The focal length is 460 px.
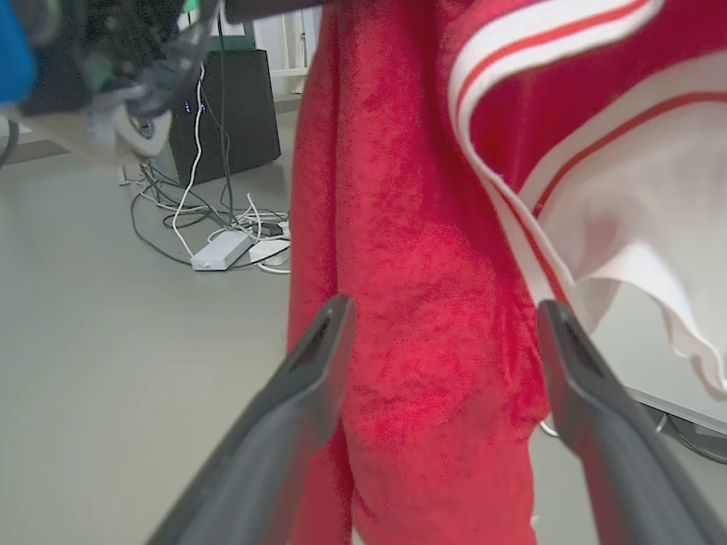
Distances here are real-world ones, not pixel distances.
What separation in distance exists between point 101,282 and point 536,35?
133.7cm

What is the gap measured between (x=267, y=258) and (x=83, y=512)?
740 mm

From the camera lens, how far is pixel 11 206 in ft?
5.817

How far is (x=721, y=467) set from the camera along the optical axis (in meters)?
0.587

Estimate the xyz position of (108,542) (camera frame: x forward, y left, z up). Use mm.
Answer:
(609, 314, -335)

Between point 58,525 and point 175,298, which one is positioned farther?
point 175,298

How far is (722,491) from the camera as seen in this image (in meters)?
0.551

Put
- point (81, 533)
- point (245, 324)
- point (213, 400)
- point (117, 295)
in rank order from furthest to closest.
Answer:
point (117, 295)
point (245, 324)
point (213, 400)
point (81, 533)

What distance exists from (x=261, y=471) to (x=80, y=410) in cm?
90.3

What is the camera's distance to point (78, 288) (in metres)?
1.220

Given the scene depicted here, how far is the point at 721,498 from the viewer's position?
54.3 cm

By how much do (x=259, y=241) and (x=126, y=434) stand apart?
27.31 inches

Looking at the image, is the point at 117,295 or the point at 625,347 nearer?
the point at 625,347

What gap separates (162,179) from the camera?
1860 mm

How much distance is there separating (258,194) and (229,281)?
24.72 inches

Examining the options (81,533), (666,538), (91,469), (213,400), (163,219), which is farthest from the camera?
(163,219)

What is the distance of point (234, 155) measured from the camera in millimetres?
1926

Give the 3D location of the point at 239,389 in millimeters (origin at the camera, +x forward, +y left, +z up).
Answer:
(844, 212, -204)

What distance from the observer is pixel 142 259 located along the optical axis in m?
1.339

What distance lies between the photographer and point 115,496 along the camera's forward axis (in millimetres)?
671

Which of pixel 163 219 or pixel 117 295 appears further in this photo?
pixel 163 219

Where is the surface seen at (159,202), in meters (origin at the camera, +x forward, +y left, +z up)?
(1.746, 0.695, 0.241)

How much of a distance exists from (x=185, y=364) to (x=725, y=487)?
925mm
